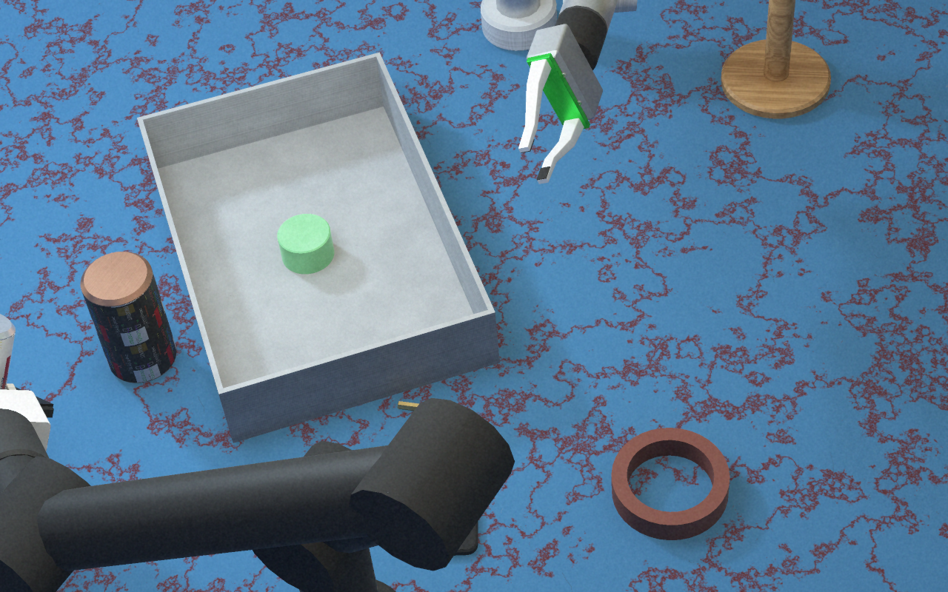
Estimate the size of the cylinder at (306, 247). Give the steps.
True size: about 6.0 cm
Edge pixels: (300, 215), (311, 273)
Apparent size = sqrt((311 - 300)^2 + (273 - 215)^2) = 59 px
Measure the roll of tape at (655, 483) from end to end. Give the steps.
True size: about 10.1 cm
Edge pixels: (612, 483), (729, 483)
Apparent size = 729 - 612 = 117 px
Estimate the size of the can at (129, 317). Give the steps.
True size: about 13.1 cm
Edge pixels: (108, 253), (150, 380)
Apparent size = sqrt((150 - 108)^2 + (380 - 253)^2) = 134 px
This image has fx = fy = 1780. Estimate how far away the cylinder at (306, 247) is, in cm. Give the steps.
Distance from the camera = focal length * true size / apparent size = 1780 * 6.0 / 59 = 181.0 cm
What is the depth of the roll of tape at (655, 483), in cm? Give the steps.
Distance from the camera = focal length * true size / apparent size = 1780 * 10.1 / 117 = 153.7 cm
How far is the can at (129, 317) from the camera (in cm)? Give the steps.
Distance from the camera = focal length * true size / apparent size = 1780 * 13.1 / 134 = 174.0 cm
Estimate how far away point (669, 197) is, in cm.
180.4
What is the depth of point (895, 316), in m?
1.686
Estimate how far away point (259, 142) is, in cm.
189.2
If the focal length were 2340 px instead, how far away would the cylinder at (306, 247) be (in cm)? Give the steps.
Distance from the camera = focal length * true size / apparent size = 2340 * 6.0 / 59 = 238.0 cm
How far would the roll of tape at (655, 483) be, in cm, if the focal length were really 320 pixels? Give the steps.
Distance from the camera = focal length * true size / apparent size = 320 * 10.1 / 117 = 27.6 cm
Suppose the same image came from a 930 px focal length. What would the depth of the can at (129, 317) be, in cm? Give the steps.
Distance from the camera = focal length * true size / apparent size = 930 * 13.1 / 134 = 90.9 cm
